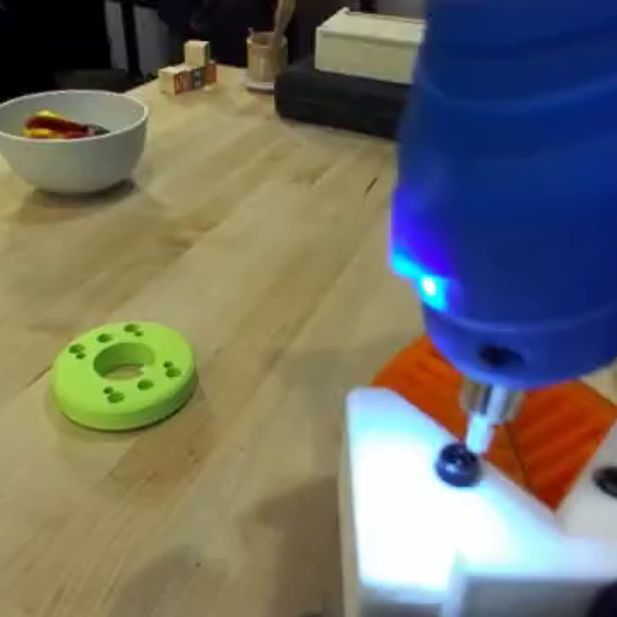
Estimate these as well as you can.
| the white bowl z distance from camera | 57.6 cm |
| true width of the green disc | 8.6 cm |
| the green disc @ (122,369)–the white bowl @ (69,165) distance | 25.5 cm |
